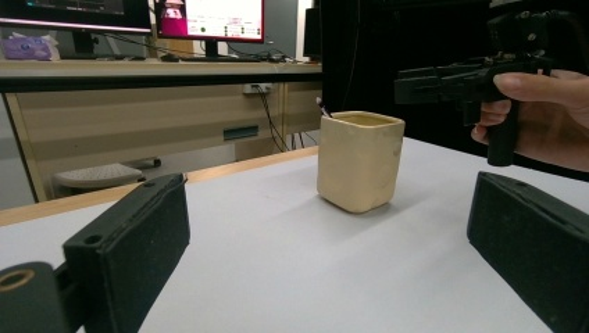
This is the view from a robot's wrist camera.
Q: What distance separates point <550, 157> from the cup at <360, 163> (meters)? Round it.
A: Approx. 0.18 m
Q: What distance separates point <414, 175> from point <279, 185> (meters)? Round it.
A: Approx. 0.22 m
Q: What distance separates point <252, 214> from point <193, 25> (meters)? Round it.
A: Approx. 1.61 m
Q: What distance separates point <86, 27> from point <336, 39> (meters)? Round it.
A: Approx. 1.17 m
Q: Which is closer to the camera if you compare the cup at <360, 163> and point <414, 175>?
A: The cup at <360, 163>
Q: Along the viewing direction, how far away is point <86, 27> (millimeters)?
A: Approx. 1401 mm
